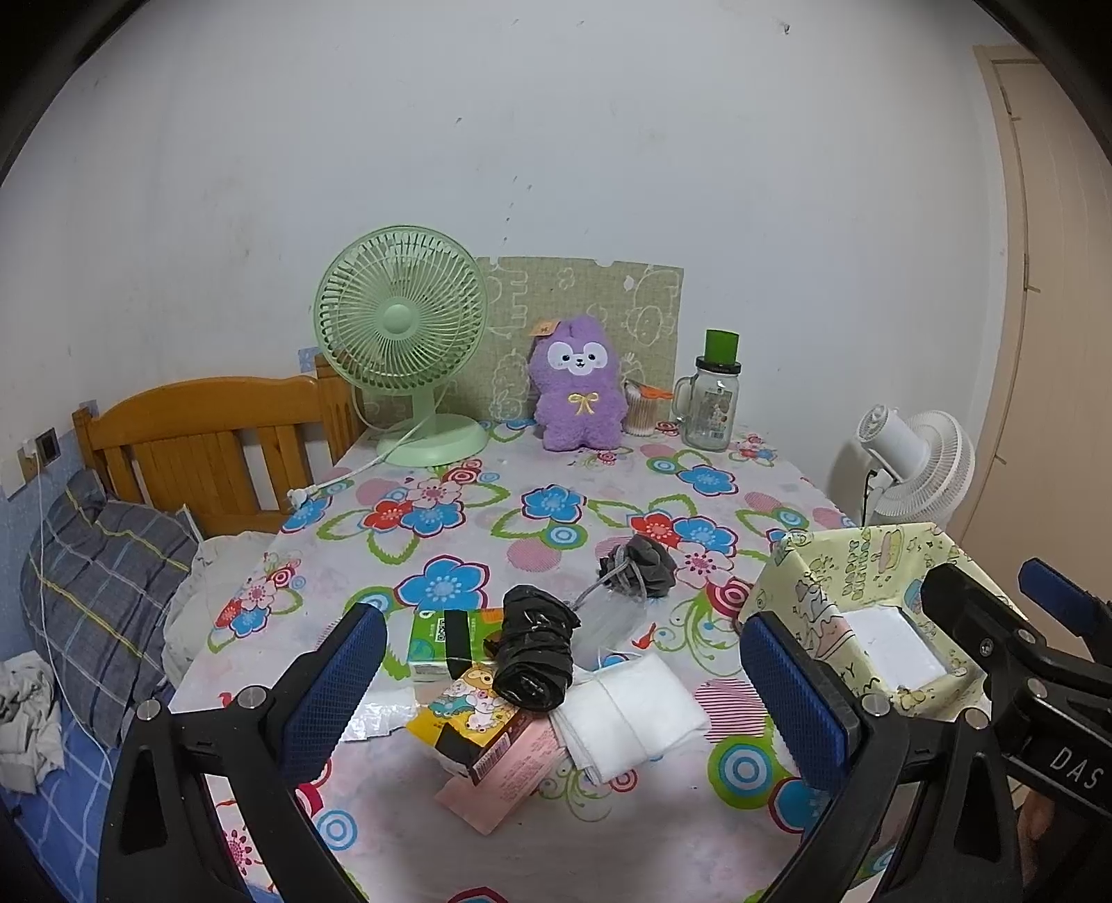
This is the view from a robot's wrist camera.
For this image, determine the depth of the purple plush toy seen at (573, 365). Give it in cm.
62cm.
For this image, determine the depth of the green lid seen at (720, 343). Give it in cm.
59cm.
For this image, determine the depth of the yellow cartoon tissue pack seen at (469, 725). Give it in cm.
21cm.
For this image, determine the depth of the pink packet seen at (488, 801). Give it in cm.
19cm.
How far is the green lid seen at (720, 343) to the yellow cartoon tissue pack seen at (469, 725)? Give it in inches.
23in.
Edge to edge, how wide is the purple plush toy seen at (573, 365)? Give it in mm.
121mm.
